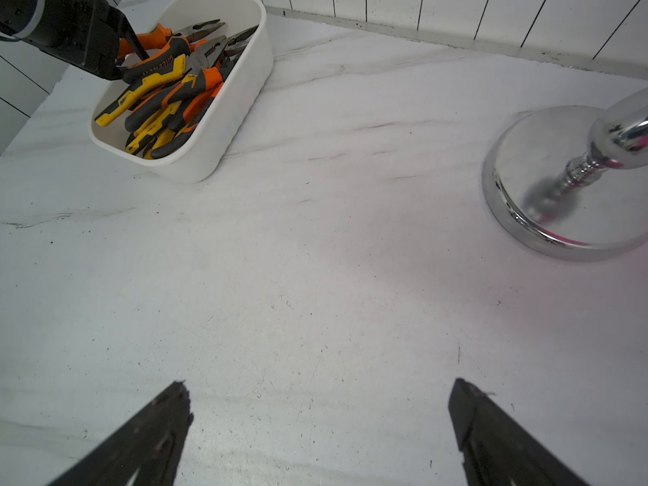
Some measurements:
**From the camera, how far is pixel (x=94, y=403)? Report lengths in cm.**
29.0 cm

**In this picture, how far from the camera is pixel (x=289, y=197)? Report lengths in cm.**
32.5 cm

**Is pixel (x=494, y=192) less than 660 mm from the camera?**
yes

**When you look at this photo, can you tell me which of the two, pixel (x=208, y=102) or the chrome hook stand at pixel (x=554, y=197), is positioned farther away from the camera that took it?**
pixel (x=208, y=102)

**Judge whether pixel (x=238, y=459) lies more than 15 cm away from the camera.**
yes

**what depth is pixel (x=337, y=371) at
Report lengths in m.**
0.258 m

